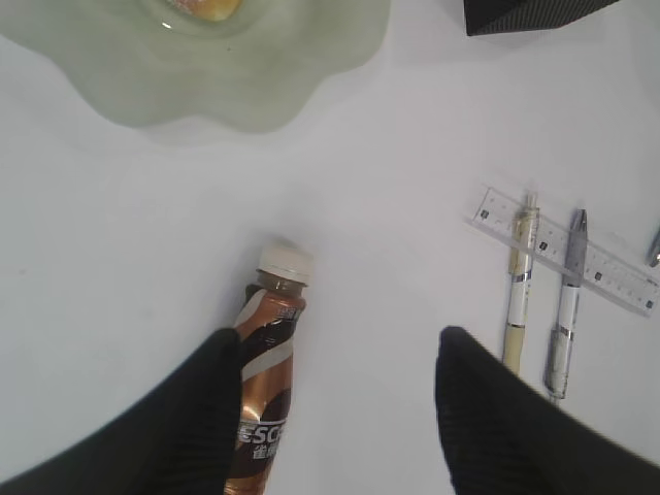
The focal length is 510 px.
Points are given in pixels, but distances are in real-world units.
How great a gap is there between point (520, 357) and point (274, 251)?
0.666ft

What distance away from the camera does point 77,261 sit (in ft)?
1.006

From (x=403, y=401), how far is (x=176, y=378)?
290 millimetres

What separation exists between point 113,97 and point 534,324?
1.055 ft

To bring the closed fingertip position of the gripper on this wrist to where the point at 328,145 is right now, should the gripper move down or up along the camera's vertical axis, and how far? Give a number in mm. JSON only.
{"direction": "up", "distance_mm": 87}

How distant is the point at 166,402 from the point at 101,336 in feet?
0.843

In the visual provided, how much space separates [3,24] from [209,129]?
4.76 inches

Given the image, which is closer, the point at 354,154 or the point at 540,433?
the point at 540,433

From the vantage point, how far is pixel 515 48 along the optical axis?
0.352 m

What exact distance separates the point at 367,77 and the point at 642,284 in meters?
0.260

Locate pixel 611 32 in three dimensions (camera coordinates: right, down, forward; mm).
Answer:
(200, -142, 365)

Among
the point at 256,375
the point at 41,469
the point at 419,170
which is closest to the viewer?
the point at 41,469

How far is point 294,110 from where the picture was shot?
32.5 cm

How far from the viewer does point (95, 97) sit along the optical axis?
0.301 meters

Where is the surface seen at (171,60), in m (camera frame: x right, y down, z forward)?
(-0.095, -0.102, 0.305)

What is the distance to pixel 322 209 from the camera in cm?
33.4

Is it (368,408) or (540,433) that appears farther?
(368,408)

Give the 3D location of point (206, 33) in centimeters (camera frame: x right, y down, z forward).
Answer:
(-7.5, -11.9, 30.8)

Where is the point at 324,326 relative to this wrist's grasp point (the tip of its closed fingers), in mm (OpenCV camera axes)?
(-7, 32, 220)

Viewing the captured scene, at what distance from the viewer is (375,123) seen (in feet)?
1.104

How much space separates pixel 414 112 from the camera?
34.1cm

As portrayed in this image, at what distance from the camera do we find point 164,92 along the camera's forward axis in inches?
12.11

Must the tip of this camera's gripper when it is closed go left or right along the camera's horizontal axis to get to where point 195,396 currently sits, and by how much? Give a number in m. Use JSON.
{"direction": "left", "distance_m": 0.025}

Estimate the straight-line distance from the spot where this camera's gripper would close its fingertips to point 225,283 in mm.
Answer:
216

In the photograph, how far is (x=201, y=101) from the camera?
1.026 feet

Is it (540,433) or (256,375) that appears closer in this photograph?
(540,433)

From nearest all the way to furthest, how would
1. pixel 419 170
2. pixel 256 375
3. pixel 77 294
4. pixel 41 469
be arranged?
pixel 41 469
pixel 256 375
pixel 77 294
pixel 419 170
